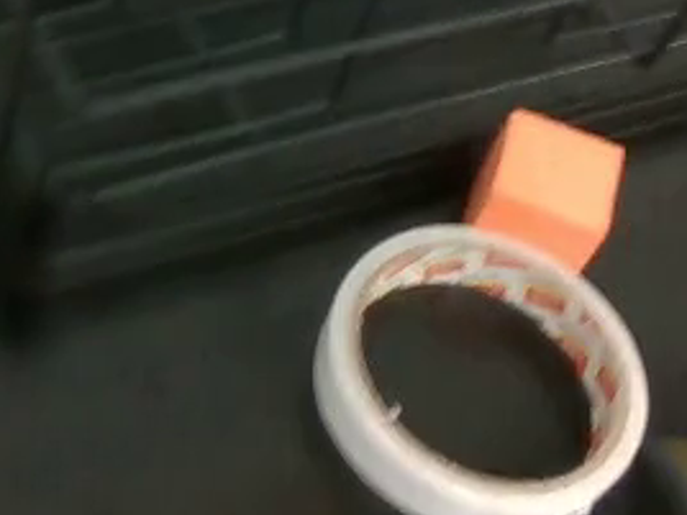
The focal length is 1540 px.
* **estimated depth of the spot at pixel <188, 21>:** 53 centimetres
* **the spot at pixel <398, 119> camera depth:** 52 centimetres
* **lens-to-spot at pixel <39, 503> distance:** 42 centimetres
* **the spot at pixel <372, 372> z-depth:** 47 centimetres
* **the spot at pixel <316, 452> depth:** 45 centimetres
